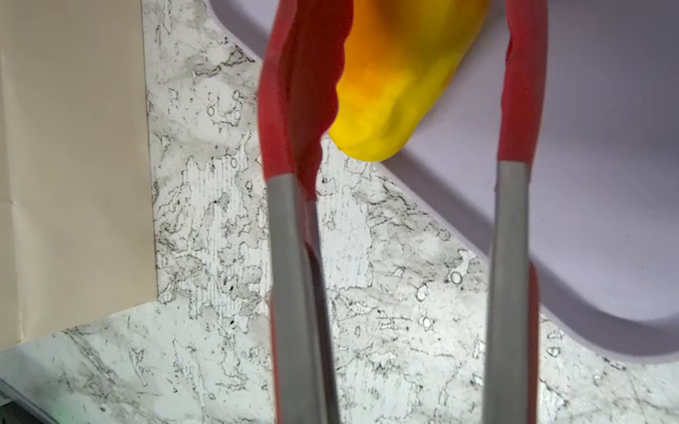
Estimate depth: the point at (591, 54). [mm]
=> approx. 142 mm
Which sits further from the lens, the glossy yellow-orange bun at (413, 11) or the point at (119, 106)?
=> the point at (119, 106)
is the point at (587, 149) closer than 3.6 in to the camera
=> nope
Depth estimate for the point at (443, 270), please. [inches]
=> approx. 7.6 in
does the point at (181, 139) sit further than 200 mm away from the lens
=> yep
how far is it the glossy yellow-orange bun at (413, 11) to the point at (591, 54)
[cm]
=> approx. 6.4 cm
